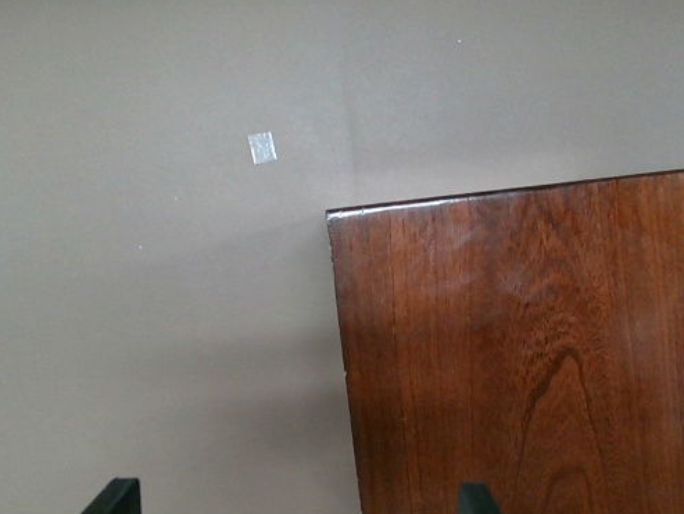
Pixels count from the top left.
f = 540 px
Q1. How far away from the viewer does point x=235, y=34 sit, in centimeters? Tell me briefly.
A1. In camera coordinates, point x=235, y=34 has a depth of 55.6 cm.

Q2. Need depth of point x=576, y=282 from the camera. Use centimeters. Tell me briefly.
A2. The estimated depth of point x=576, y=282 from the camera is 36.9 cm.

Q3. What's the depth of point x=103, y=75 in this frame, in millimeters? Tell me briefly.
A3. Point x=103, y=75 lies at roughly 555 mm from the camera.

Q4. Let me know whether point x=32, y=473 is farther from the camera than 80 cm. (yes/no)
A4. No.

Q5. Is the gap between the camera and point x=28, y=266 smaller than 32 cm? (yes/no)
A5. No.

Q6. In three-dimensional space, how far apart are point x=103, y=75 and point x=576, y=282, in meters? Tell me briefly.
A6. Straight-line distance, point x=103, y=75 to point x=576, y=282: 0.489 m.

